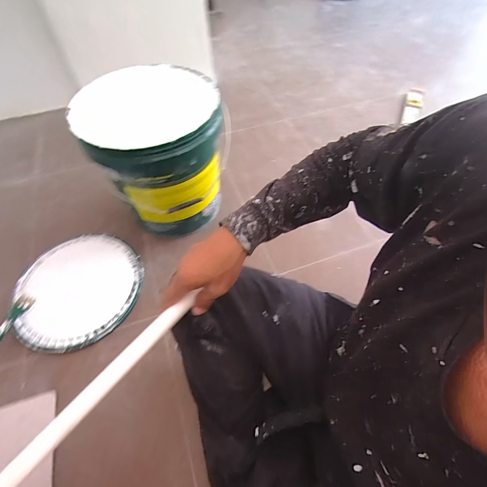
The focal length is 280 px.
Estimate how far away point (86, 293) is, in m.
0.715
